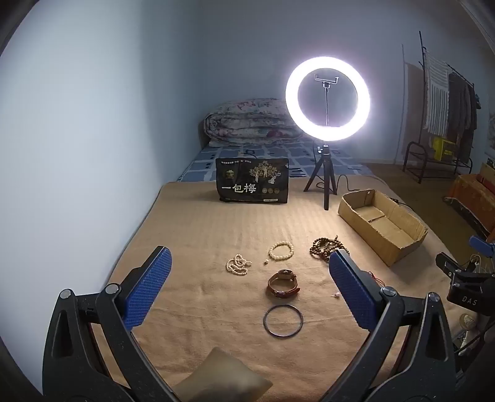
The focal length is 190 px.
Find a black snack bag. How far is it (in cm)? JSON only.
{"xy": [252, 181], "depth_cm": 61.6}
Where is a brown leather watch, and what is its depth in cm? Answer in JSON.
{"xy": [283, 284], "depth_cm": 35.7}
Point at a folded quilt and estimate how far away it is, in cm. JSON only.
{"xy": [247, 122], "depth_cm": 124.7}
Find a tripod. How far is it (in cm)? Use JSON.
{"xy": [326, 186], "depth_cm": 58.6}
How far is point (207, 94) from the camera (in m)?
1.475
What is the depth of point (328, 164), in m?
0.573
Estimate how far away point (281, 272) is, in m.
0.361
